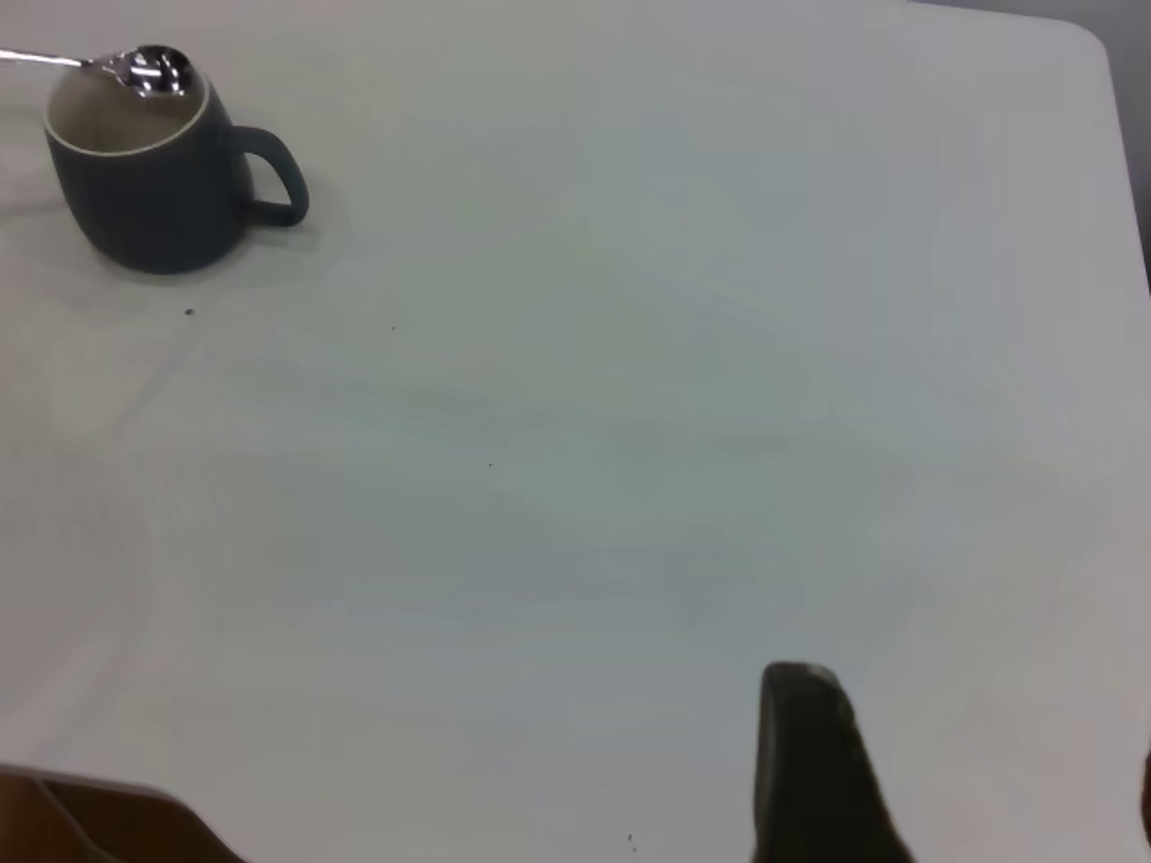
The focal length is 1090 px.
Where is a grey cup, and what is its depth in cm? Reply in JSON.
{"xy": [151, 182], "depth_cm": 54.0}
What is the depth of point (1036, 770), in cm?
45.8
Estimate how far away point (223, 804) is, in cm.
44.6
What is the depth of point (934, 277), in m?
0.60
